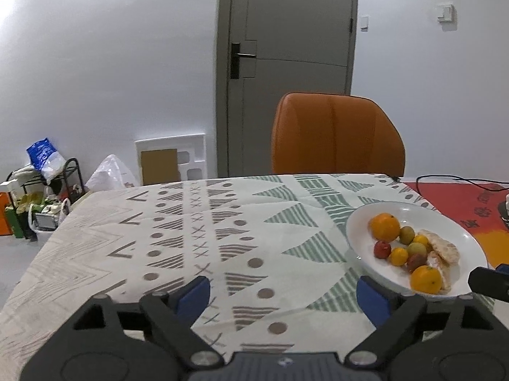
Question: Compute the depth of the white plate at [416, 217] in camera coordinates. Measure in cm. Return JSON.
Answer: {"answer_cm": 39.1}

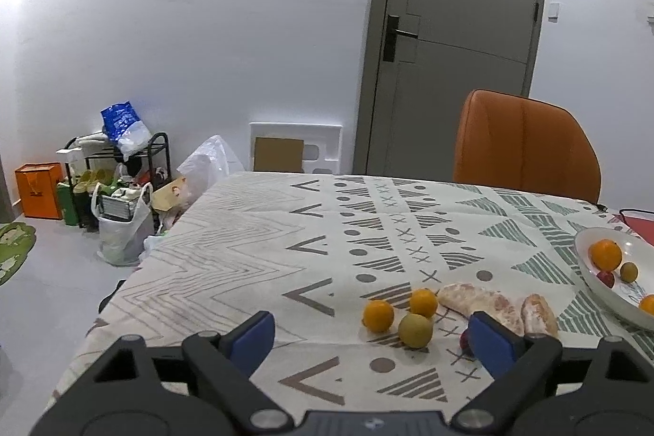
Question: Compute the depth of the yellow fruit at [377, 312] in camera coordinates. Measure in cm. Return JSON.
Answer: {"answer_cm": 27.0}

